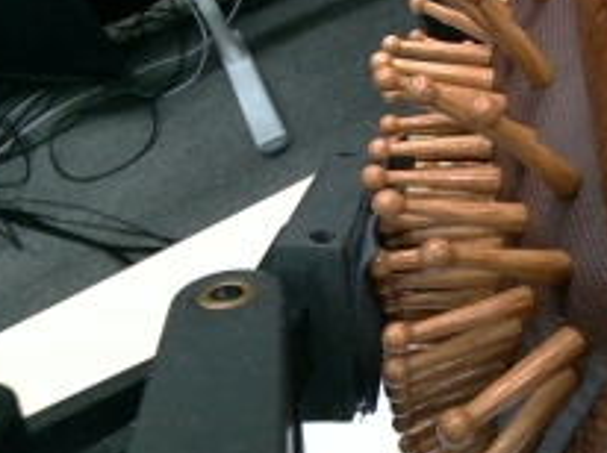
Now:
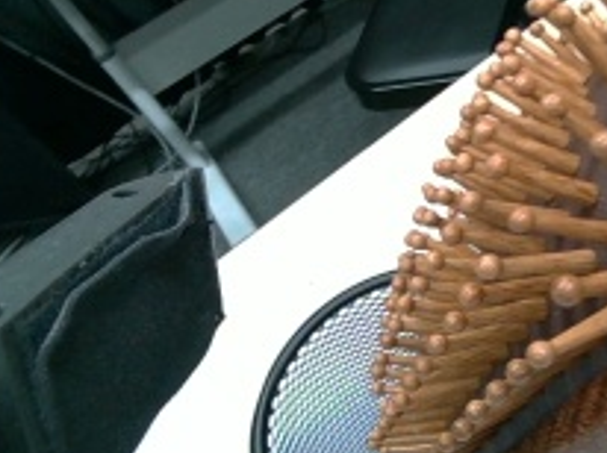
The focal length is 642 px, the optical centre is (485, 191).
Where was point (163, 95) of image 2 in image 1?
out of view
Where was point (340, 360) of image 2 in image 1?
hidden
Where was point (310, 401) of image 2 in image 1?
hidden
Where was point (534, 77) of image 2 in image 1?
moved
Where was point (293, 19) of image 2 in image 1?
out of view
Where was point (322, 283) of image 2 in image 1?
hidden
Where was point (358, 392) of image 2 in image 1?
hidden
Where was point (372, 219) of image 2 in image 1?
hidden
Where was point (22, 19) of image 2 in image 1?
out of view
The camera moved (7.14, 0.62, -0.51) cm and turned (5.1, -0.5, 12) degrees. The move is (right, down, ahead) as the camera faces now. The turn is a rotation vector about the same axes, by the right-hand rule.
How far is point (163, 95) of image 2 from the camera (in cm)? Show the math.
Same point in image 1: out of view, so can't triangulate
Depth by eye ≈ 159.8 cm
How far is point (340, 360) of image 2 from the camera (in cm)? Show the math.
Same point in image 1: hidden, so can't triangulate
Depth by eye ≈ 22.0 cm
